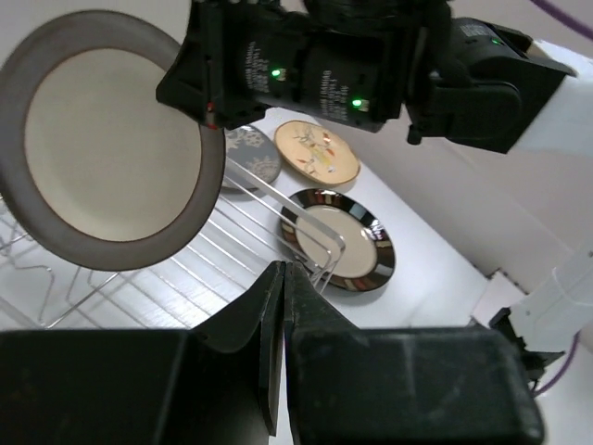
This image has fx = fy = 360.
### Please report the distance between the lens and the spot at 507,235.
Approximately 76.0cm

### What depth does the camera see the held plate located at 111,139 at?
Approximately 33.7cm

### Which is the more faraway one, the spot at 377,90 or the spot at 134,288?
The spot at 134,288

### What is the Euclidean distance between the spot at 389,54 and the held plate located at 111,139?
Approximately 26.2cm

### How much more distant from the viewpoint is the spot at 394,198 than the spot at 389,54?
Approximately 61.4cm

